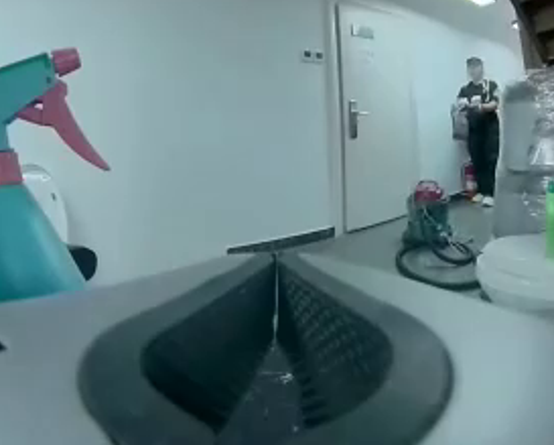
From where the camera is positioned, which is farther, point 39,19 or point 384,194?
point 384,194

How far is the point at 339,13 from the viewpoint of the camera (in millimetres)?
2139

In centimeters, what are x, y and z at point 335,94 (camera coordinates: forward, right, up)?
(229.1, 48.0, 99.9)

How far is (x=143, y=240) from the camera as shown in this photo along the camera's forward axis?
194.0 cm

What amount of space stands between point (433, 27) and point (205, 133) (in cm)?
278.0

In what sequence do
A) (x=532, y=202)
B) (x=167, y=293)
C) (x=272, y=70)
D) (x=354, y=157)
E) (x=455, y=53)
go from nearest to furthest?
(x=167, y=293) < (x=532, y=202) < (x=272, y=70) < (x=354, y=157) < (x=455, y=53)

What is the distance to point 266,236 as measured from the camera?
232.0 cm

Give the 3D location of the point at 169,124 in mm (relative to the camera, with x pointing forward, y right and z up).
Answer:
(1817, -685, 578)

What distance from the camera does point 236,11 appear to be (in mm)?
1783

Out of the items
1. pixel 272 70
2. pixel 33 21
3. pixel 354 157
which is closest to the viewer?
pixel 33 21

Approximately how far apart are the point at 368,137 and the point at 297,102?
29.90 inches

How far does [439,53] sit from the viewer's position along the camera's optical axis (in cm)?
278.7

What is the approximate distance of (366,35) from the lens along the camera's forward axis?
2.306m

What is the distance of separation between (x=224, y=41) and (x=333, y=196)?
146.3 centimetres

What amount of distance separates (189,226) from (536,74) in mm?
2070

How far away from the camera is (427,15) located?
2.611m

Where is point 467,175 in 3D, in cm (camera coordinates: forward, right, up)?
(322.5, 218.3, 40.7)

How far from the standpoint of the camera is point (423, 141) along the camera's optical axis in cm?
285.9

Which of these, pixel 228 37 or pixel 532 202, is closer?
pixel 532 202

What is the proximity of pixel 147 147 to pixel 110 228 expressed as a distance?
54.9 centimetres

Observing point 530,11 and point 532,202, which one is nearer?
point 532,202

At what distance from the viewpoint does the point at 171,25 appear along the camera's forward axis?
163.4cm

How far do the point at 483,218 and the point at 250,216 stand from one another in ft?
6.898
